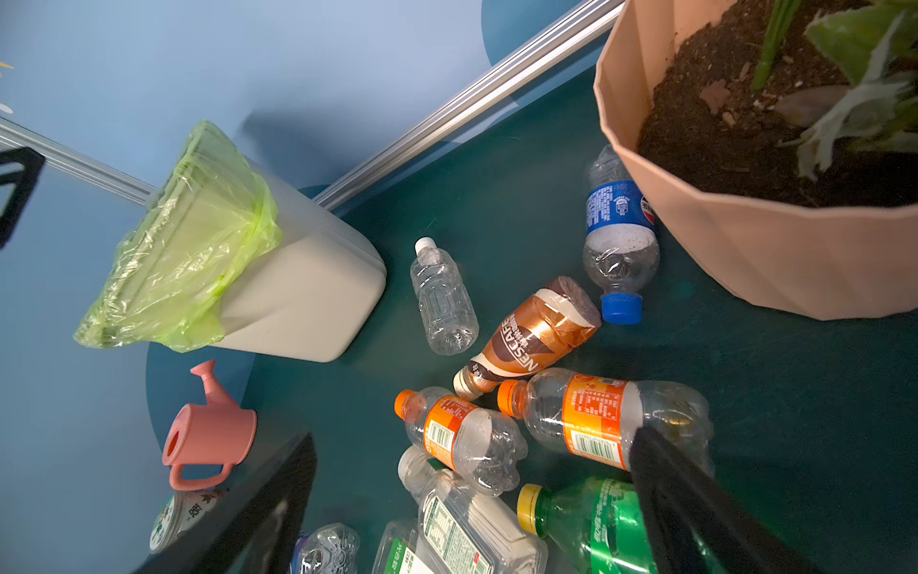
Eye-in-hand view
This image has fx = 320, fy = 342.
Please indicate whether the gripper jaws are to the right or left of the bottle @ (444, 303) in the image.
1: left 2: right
2
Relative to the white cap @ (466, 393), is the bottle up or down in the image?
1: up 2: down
1
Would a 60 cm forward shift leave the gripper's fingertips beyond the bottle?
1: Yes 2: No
1
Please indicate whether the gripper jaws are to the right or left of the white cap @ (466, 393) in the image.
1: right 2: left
2
